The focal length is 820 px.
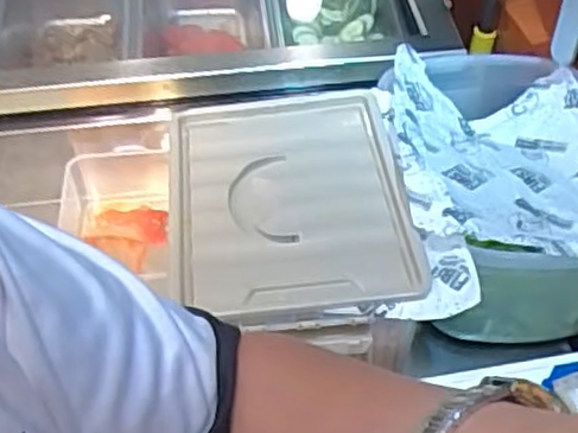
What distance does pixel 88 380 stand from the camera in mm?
289

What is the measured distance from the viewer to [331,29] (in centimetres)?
120.2

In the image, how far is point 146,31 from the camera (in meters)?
1.18

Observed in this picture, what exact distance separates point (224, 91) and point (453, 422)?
72.2 centimetres

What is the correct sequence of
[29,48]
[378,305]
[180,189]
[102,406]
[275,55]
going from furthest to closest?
1. [29,48]
2. [275,55]
3. [180,189]
4. [378,305]
5. [102,406]

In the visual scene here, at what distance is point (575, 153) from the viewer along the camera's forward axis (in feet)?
2.92

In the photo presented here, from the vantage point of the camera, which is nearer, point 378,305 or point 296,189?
point 378,305

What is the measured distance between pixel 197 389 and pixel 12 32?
949 millimetres

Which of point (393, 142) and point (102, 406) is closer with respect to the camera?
point (102, 406)

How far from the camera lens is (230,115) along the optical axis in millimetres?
887

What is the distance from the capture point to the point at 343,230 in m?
0.75

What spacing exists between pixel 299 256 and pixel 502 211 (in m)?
0.21

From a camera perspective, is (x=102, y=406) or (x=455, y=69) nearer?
(x=102, y=406)

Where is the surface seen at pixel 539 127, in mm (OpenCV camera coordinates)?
(290, -103, 941)

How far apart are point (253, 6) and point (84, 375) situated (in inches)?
38.81

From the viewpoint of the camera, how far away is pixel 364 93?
0.90 m

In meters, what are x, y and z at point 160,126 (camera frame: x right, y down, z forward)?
(-0.145, -0.101, 0.960)

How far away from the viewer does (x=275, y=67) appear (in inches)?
37.69

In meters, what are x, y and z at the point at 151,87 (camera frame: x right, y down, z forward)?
(-0.154, -0.144, 0.949)

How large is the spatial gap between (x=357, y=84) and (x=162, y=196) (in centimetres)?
27.2

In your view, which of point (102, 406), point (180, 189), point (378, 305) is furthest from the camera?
point (180, 189)

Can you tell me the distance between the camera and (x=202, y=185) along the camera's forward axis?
798 mm

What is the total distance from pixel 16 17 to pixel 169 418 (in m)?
0.98
